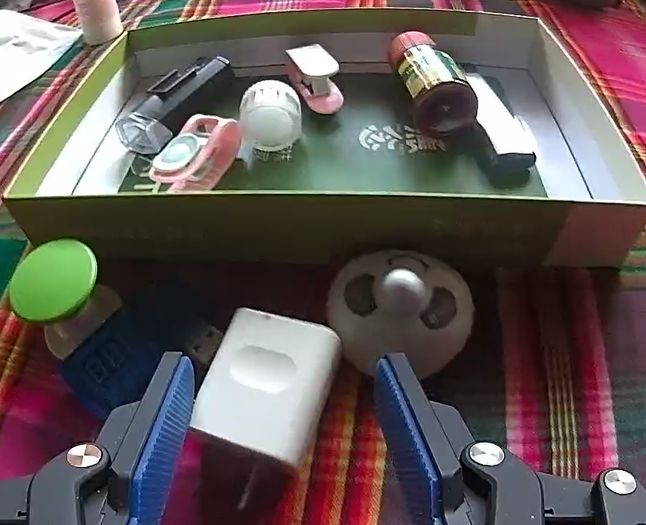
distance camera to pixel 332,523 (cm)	12
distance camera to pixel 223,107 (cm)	23
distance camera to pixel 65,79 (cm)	28
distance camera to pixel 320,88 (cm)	21
